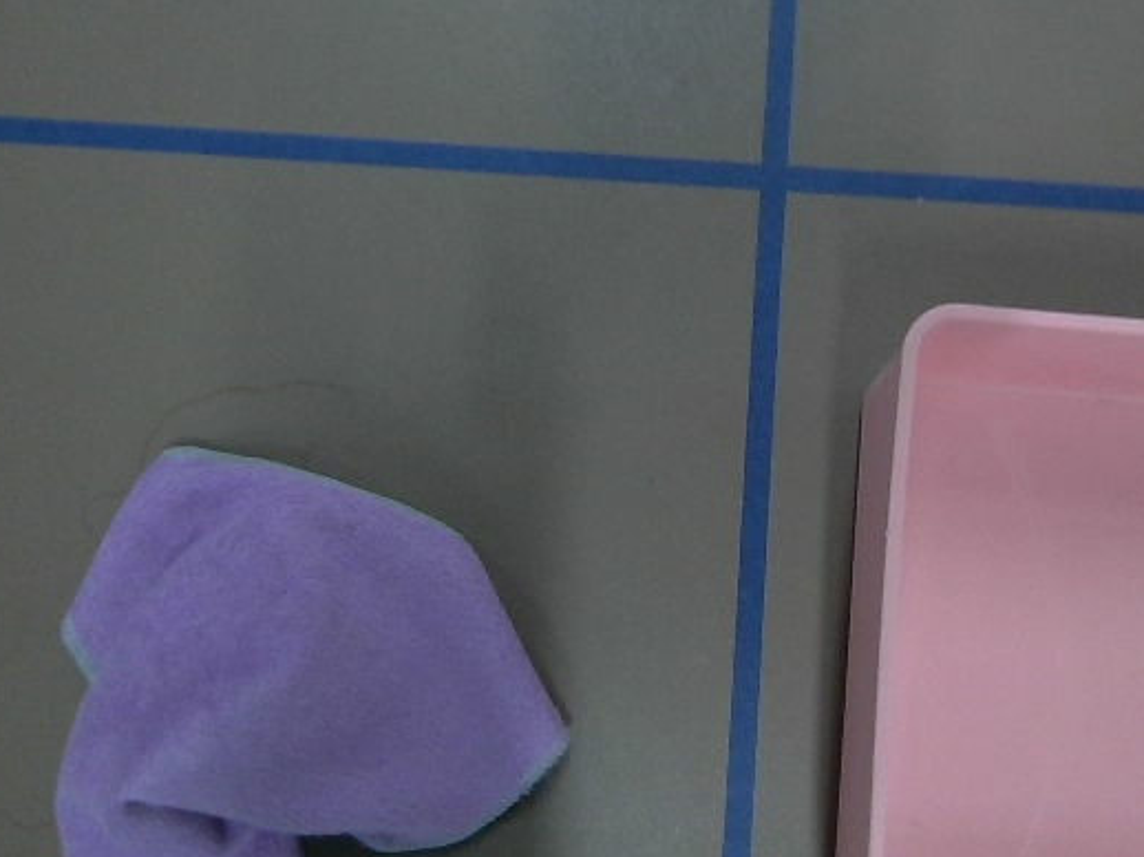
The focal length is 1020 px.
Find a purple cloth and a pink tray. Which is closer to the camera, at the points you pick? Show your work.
Purple cloth: at (301, 654), depth ~ 32.1 cm
Pink tray: at (1114, 723), depth ~ 37.3 cm
Comparison: 32.1 < 37.3
Answer: purple cloth
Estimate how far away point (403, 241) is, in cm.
38.5
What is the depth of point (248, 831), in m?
0.339
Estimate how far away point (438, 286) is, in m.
0.383
